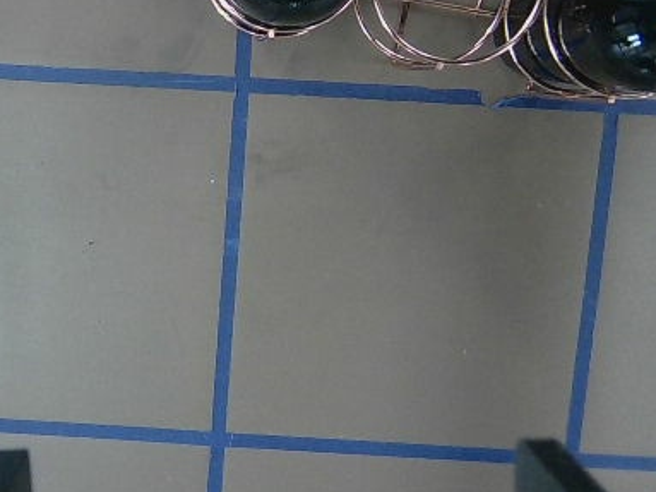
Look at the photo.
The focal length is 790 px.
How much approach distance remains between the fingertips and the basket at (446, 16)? 0.353 m.
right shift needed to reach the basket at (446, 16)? Yes.
